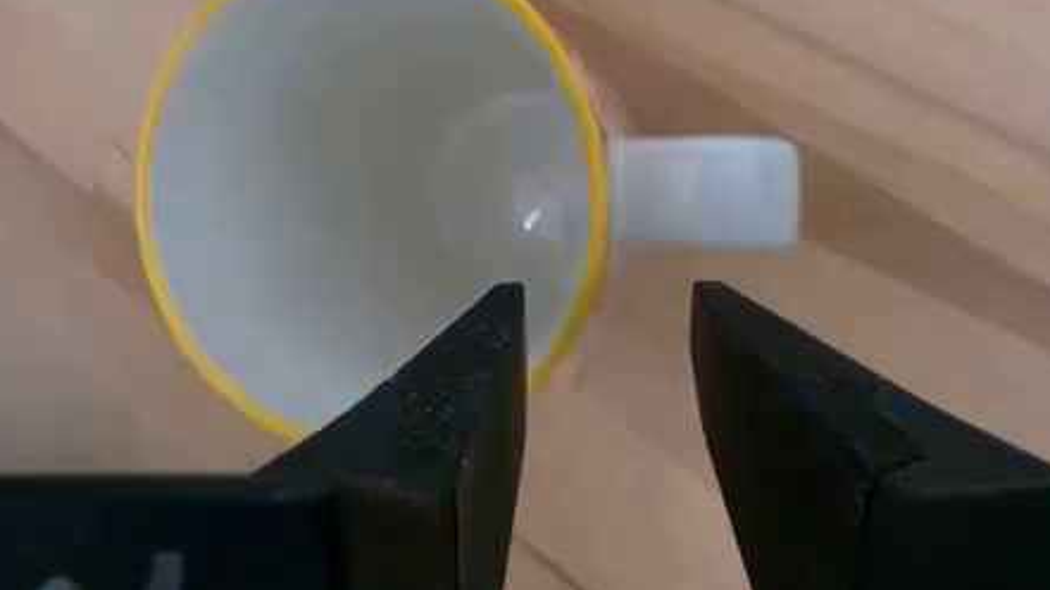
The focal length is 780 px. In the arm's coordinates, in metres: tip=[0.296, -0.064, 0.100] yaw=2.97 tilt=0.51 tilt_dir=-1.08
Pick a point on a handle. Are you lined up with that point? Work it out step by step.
Handle: pixel (705, 189)
Going straight down, the gripper lands at: (717, 264)
Offset right in the picture: about 0.009 m
Offset up in the picture: about 0.018 m
Picture right, in the arm's axes = (cos(yaw), sin(yaw)) = (cos(2.97), sin(2.97)) = (-0.985, 0.171)
Picture up, in the arm's axes = (-sin(yaw), cos(yaw)) = (-0.171, -0.985)
Move = offset right * picture right + offset up * picture up = 0.009 * (-0.985, 0.171) + 0.018 * (-0.171, -0.985) = (-0.012, -0.016) m
Goal = tip + move = (0.296, -0.064) + (-0.012, -0.016) = (0.284, -0.080) m
Length of the move = sqrt((-0.012)^2 + (-0.016)^2) = 0.02000 m
Lined up (within 0.02 m)? 0.02000 >= 0.02, so no
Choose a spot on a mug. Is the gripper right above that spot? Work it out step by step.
Mug: pixel (341, 153)
Going straight down, the gripper lands at: (717, 264)
Offset right in the picture: about -0.078 m
Offset up in the picture: about 0.028 m
Picture right, in the arm's axes = (cos(yaw), sin(yaw)) = (cos(2.97), sin(2.97)) = (-0.985, 0.171)
Picture up, in the arm's axes = (-sin(yaw), cos(yaw)) = (-0.171, -0.985)
Move = offset right * picture right + offset up * picture up = -0.078 * (-0.985, 0.171) + 0.028 * (-0.171, -0.985) = (0.072, -0.041) m
Goal = tip + move = (0.296, -0.064) + (0.072, -0.041) = (0.368, -0.105) m
Length of the move = sqrt(0.072^2 + (-0.041)^2) = 0.083 m
Lined up (within 0.02 m)? 0.083 >= 0.02, so no
